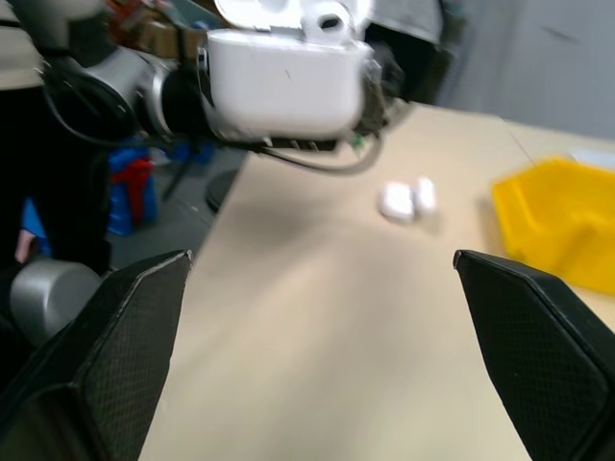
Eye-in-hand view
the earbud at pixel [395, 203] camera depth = 0.38m
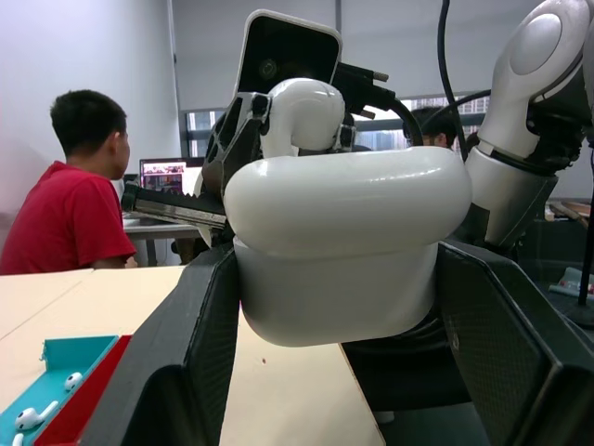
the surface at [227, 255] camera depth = 0.09m
